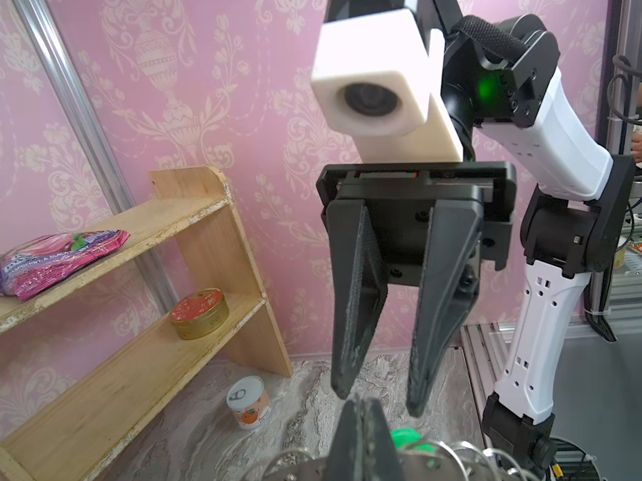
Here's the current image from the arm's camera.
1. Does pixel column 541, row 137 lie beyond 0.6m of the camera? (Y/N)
N
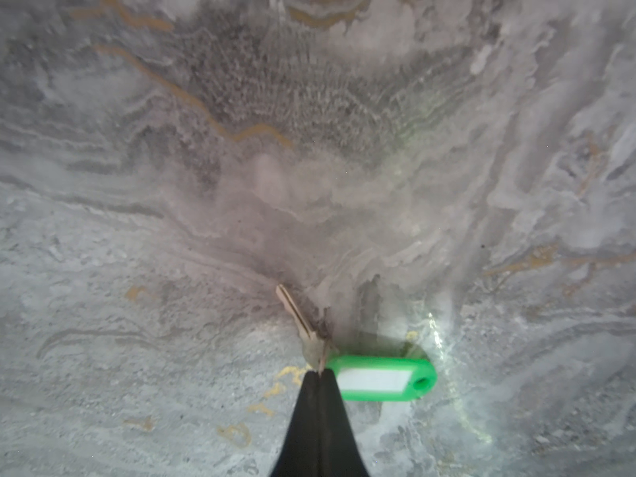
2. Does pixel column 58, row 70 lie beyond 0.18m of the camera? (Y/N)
N
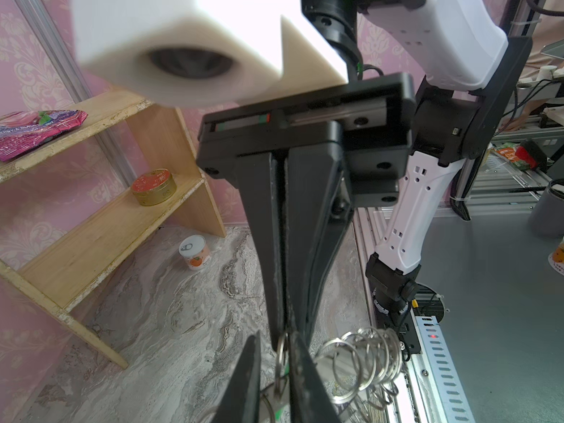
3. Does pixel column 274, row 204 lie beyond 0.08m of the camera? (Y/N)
Y
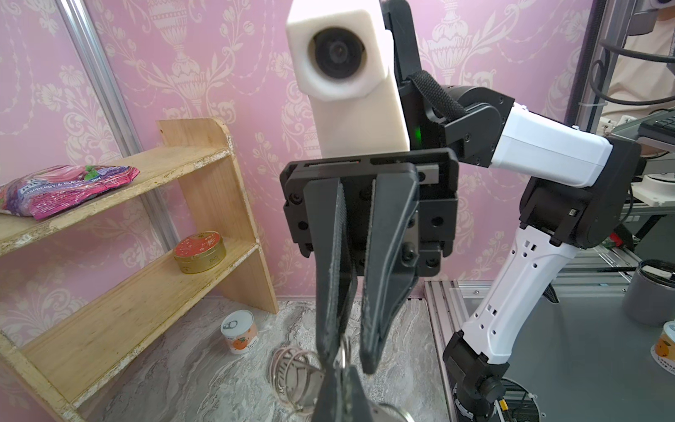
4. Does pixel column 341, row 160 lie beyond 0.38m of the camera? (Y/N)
N
